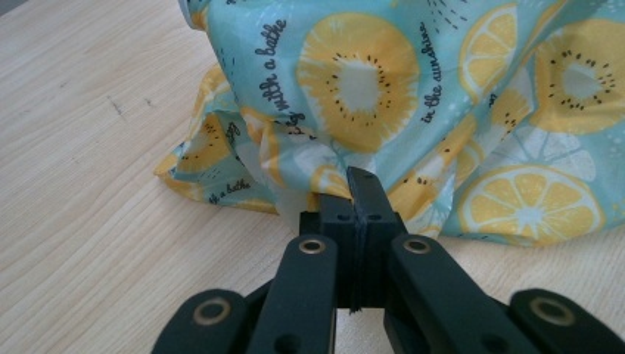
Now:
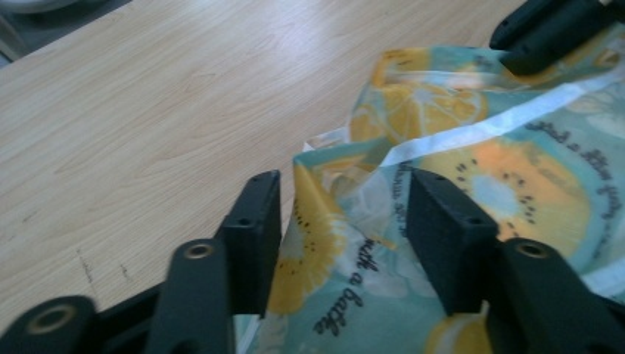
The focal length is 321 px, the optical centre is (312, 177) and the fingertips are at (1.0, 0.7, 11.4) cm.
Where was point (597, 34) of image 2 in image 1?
out of view
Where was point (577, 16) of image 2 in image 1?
out of view
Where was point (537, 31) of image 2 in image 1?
out of view
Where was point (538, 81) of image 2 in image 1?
out of view
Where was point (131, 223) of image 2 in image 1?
[153, 72]
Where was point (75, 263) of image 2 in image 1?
[106, 104]
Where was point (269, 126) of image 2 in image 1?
out of view
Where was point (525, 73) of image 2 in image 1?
out of view
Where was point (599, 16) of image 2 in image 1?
out of view
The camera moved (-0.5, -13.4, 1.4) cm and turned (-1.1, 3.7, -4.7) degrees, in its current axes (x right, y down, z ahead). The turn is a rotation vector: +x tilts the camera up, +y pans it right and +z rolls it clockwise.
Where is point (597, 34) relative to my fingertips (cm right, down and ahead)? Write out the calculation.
In image 1: out of view, so can't triangulate
Estimated depth: about 14.3 cm
Right of the camera = (x - centre x) * depth / focal length = (597 - 312) * 14.3 / 321 = 12.7 cm
Down from the camera = (y - centre y) * depth / focal length = (34 - 177) * 14.3 / 321 = -6.4 cm
Offset = (right, down, depth) - fingertips = (12.7, -6.4, 14.3) - (1.0, 0.7, 11.4) = (11.7, -7.1, 2.9) cm
Would closing now pinch that exact spot? no
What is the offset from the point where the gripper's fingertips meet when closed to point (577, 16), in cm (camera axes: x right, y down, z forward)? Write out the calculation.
In image 1: out of view, so can't triangulate
Estimated depth: about 14.1 cm
Right of the camera = (x - centre x) * depth / focal length = (577 - 312) * 14.1 / 321 = 11.6 cm
Down from the camera = (y - centre y) * depth / focal length = (16 - 177) * 14.1 / 321 = -7.1 cm
Offset = (right, down, depth) - fingertips = (11.6, -7.1, 14.1) - (1.0, 0.7, 11.4) = (10.6, -7.8, 2.7) cm
Would closing now pinch that exact spot? no
